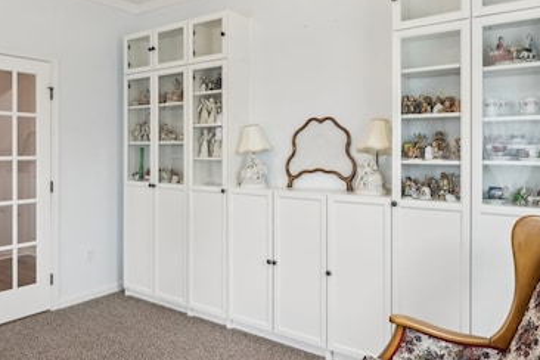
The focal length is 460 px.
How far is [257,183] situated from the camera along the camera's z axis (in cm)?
354

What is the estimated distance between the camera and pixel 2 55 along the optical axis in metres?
3.39

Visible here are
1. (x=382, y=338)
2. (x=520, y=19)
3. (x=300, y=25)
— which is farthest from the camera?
(x=300, y=25)

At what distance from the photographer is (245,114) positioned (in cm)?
367

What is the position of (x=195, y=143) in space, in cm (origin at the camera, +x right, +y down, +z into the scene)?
(-63, -31, 378)

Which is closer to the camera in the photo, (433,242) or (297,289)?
(433,242)

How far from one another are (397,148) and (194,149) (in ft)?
5.57

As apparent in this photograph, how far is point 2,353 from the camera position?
3.00 meters

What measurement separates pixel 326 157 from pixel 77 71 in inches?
92.0

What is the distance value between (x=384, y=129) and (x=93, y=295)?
296 centimetres

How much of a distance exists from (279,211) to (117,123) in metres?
2.02

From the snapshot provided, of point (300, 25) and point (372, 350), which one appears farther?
point (300, 25)

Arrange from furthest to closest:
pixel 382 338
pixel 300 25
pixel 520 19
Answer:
pixel 300 25, pixel 382 338, pixel 520 19

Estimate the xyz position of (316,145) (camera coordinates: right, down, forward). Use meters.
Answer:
(0.34, -0.26, 3.43)

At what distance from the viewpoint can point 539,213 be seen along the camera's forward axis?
2427 millimetres

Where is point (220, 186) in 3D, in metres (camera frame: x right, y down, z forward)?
(-0.40, 0.05, 3.64)

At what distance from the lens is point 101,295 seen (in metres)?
4.19

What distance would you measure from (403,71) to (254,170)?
4.32ft

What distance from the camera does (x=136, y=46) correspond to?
4.14m

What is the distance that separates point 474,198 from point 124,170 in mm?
2959

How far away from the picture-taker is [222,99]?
11.7 ft

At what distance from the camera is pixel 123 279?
4.38 metres
